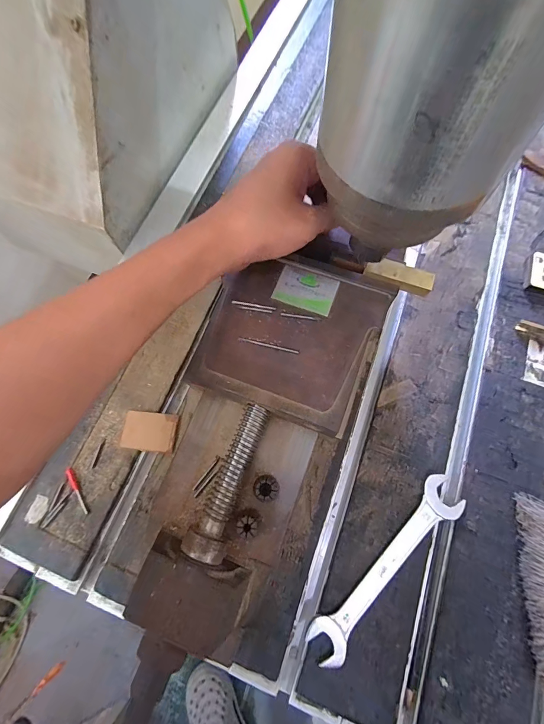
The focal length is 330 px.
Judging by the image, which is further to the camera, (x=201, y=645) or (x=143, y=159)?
(x=143, y=159)

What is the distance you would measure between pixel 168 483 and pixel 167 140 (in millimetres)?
438

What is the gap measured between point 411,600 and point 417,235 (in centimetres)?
30.9

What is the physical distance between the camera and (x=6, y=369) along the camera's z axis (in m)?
0.17

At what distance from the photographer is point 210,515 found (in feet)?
0.79

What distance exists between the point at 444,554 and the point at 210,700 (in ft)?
2.94

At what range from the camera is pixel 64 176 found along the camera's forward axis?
38.1 centimetres

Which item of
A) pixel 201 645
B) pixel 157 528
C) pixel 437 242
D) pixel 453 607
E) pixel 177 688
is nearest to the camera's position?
pixel 201 645

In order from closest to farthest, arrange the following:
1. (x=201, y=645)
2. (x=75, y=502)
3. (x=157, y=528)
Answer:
(x=201, y=645) < (x=157, y=528) < (x=75, y=502)

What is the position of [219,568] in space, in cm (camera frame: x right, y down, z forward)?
(-3.7, 14.5, 23.1)

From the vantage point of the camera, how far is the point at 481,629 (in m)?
0.28

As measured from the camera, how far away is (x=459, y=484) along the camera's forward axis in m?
0.33

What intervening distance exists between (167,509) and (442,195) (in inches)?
10.91

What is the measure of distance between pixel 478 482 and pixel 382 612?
15.1cm

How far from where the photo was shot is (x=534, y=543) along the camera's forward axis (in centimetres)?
29.3

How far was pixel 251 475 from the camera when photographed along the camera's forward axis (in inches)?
10.65

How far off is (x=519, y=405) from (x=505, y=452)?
0.05m

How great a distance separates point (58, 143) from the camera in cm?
36.1

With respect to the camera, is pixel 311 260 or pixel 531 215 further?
pixel 531 215

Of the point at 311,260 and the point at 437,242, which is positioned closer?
the point at 311,260

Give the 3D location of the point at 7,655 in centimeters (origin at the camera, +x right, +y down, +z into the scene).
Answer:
(-73.1, 81.3, 90.8)

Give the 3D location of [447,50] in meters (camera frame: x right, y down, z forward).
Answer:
(0.062, -0.110, 0.116)

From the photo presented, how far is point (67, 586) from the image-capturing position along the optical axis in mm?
310
